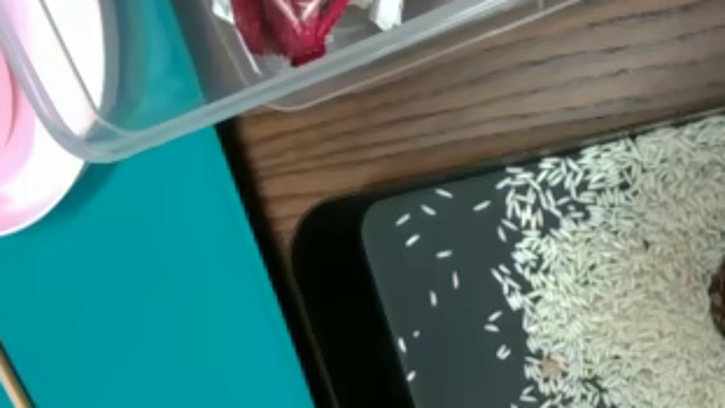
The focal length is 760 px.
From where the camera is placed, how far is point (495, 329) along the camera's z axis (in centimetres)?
29.4

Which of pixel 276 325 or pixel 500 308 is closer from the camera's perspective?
pixel 500 308

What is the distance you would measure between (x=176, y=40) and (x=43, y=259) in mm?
144

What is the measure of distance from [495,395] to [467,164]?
9.5 centimetres

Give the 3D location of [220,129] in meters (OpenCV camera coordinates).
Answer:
(-0.059, -0.031, 0.329)

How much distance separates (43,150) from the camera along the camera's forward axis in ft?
1.185

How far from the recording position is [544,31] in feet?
0.868

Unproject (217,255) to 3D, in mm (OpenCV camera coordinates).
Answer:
(-63, 23, 342)

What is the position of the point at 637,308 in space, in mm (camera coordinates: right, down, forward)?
(101, 38, 268)

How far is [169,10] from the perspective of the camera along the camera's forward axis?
12.19 inches

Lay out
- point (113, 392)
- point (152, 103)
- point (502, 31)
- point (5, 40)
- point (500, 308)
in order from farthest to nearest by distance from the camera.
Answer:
point (113, 392) > point (152, 103) > point (500, 308) > point (502, 31) > point (5, 40)

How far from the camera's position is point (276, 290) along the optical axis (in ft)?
1.083

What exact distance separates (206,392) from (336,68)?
227 millimetres

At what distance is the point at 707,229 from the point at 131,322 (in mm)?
263

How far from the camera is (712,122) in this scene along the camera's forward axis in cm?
24.5

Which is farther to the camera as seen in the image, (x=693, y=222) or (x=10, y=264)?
(x=10, y=264)

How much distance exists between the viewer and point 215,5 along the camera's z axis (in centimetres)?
27.7

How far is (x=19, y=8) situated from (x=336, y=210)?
4.80 inches

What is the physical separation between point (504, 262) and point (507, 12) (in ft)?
0.299

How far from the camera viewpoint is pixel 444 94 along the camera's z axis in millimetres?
285

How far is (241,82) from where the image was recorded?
0.310 metres

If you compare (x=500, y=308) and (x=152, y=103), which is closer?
(x=500, y=308)

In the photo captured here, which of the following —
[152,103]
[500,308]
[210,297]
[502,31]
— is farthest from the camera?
[210,297]
